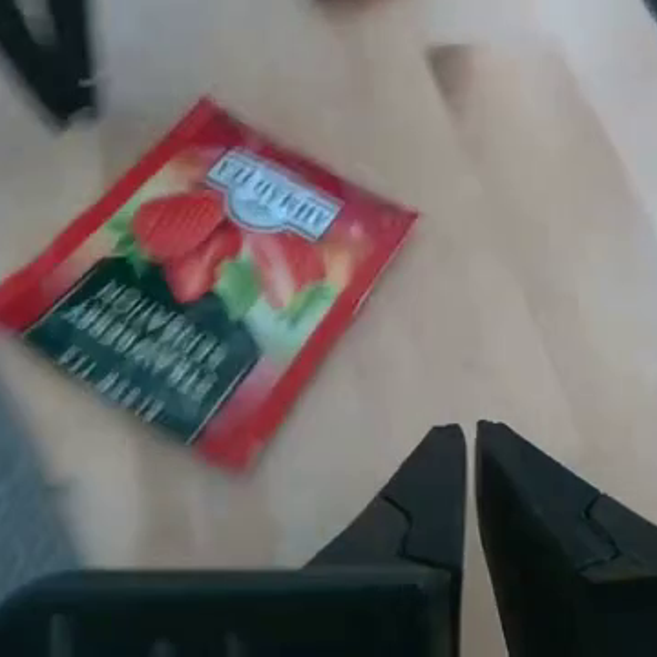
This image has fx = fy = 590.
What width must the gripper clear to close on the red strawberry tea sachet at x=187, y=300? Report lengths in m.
0.067 m

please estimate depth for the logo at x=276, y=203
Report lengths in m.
0.150 m, roughly.

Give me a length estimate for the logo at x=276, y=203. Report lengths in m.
My estimate is 0.034 m.

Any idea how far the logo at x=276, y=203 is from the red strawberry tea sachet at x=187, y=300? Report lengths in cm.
Looks like 3.4 cm.

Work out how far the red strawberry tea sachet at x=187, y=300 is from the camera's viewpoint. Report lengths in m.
The camera is 0.135 m from the red strawberry tea sachet at x=187, y=300.

